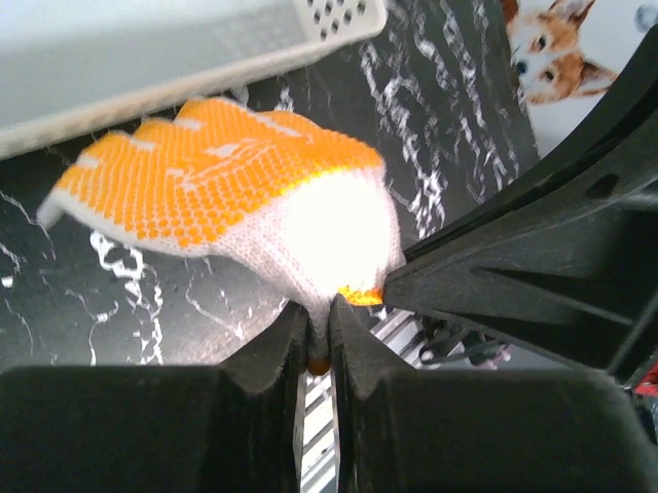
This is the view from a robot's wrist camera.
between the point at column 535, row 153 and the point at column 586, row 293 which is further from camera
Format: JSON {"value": "point at column 535, row 153"}
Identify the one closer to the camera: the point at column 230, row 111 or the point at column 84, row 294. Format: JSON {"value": "point at column 230, row 111"}
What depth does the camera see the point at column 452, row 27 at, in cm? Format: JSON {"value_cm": 47.7}
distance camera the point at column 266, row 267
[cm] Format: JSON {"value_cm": 12.4}
